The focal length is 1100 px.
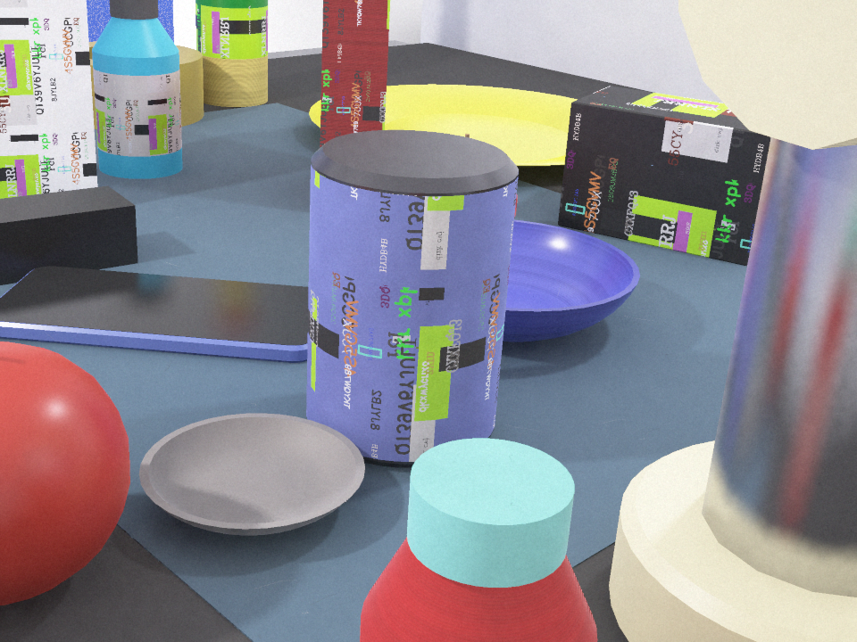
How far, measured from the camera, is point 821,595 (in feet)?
0.953

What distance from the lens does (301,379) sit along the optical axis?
0.465 metres

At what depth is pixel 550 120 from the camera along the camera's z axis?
36.30 inches

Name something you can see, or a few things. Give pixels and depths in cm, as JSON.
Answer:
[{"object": "can", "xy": [407, 289], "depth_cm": 37.2}, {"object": "bottle", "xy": [137, 94], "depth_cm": 69.8}]

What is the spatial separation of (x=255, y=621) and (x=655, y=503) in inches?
4.83

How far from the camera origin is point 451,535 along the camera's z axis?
191mm

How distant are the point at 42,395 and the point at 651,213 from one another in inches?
16.93

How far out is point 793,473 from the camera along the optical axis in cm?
28.4

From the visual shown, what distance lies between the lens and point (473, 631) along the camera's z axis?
19.3 centimetres

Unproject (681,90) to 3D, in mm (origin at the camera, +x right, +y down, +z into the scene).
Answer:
(248, -226, 1078)

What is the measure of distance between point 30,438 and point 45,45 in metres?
0.379

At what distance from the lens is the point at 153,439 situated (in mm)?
412

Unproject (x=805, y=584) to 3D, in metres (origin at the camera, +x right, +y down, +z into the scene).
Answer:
(0.100, 0.070, 0.292)

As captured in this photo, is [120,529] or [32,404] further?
[120,529]

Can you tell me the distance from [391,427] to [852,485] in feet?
0.545

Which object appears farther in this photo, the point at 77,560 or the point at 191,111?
the point at 191,111

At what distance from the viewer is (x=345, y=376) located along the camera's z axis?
1.284 feet

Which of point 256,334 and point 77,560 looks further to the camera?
point 256,334
